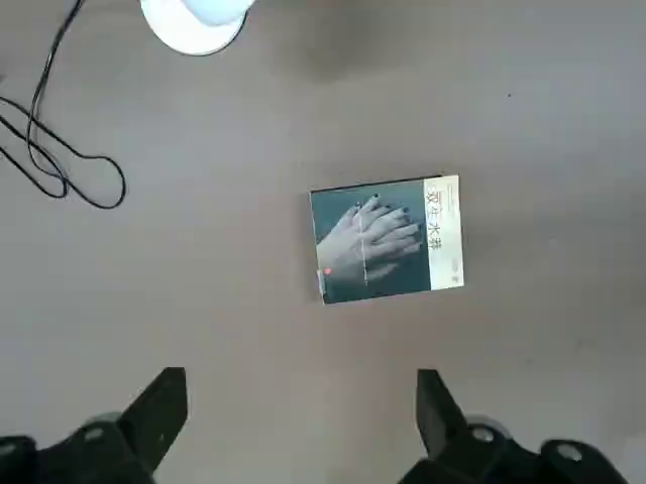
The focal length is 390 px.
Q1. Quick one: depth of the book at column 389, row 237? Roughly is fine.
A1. It's roughly 22in from the lens.

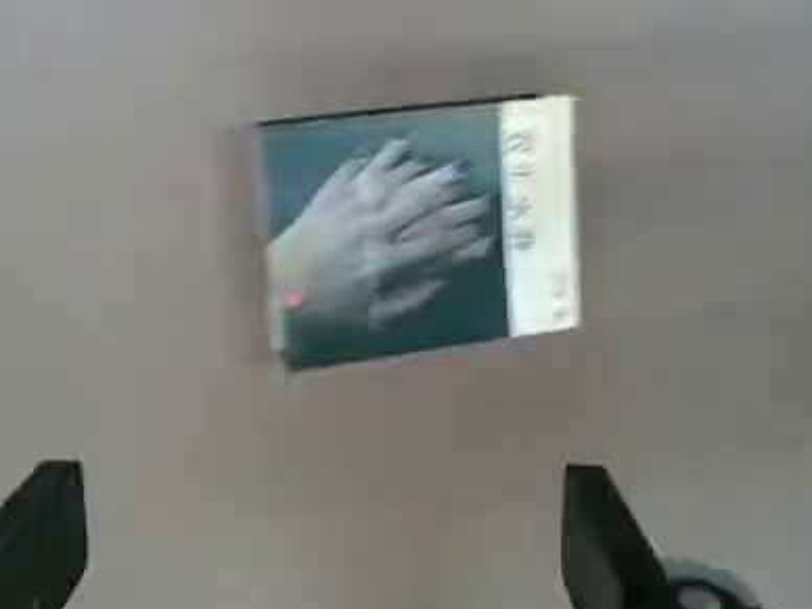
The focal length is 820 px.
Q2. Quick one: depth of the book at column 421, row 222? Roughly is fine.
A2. It's roughly 21in from the lens.

